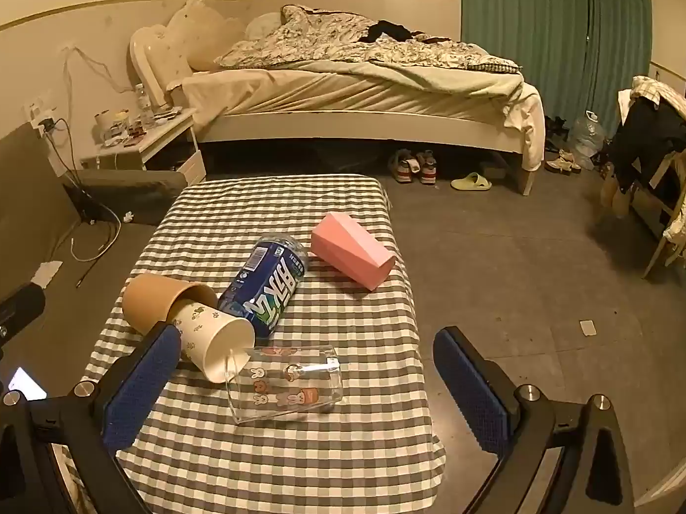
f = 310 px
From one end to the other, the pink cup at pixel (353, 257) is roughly 10.6 centimetres.
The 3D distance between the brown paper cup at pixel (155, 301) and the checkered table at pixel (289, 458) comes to 19.8 centimetres.
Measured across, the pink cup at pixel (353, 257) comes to 6.0 centimetres.
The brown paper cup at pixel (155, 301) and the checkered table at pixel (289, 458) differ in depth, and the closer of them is the checkered table.
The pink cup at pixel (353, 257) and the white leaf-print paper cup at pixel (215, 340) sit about 18.2 centimetres from each other.
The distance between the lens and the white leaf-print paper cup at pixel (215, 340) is 25.5 centimetres.
